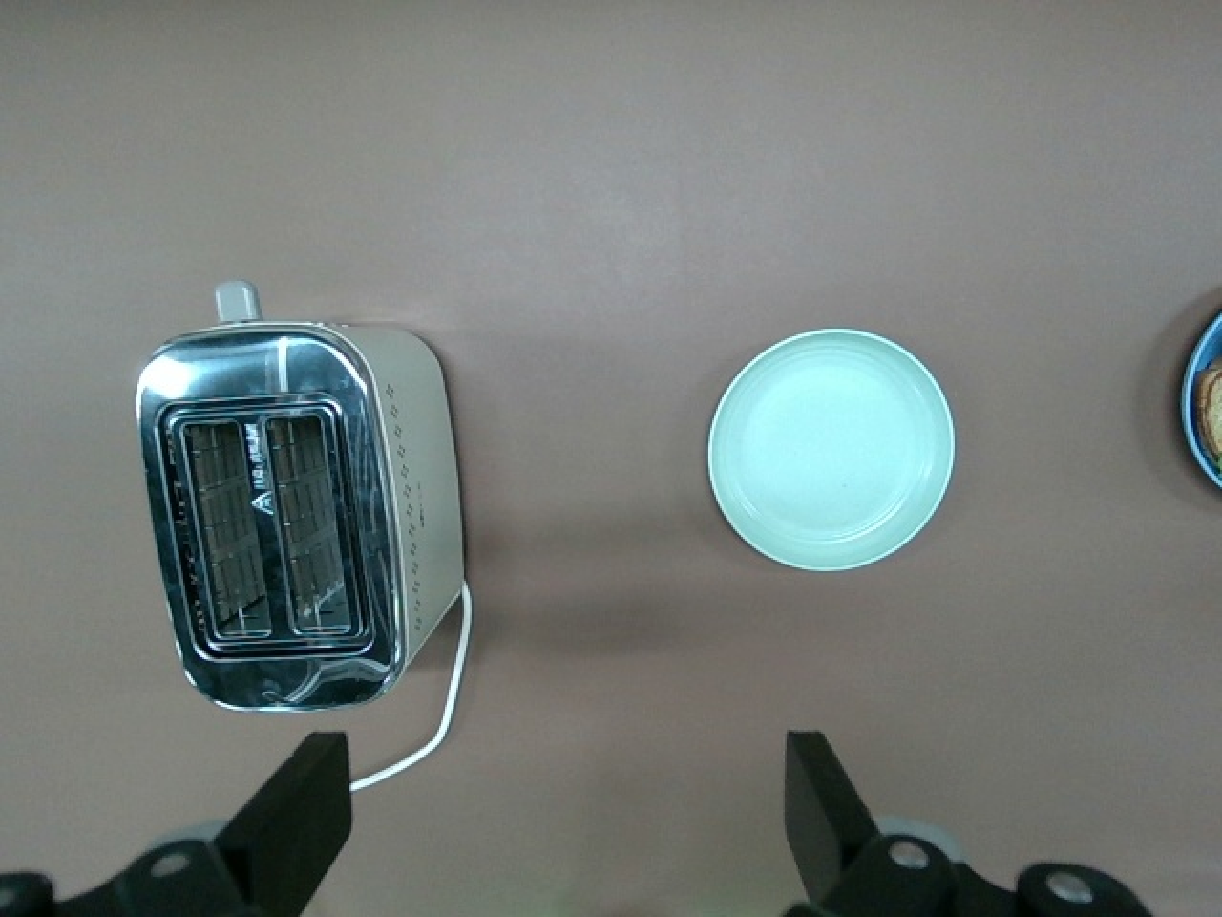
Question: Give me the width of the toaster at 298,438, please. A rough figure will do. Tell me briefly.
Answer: Looks like 21 cm.

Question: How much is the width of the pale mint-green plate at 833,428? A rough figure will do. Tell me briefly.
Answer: Roughly 20 cm.

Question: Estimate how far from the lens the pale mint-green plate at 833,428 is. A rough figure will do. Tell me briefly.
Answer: Its depth is about 61 cm.

